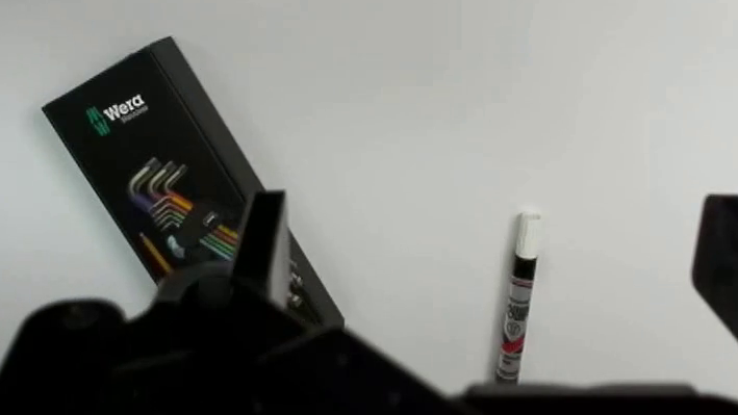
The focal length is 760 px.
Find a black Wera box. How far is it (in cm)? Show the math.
Location: (138, 124)
Edges: (105, 71), (222, 260)
Size in pixels = √((222 − 105)² + (260 − 71)²) = 222 px
Actual size ≈ 14.9 cm
Depth = focal length × actual size / size in pixels = 760 × 14.9 / 222 = 51.0 cm
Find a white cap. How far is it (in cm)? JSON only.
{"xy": [528, 223], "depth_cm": 50.7}
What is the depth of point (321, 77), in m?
0.509
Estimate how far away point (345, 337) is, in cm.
9.8
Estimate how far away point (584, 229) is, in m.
0.511
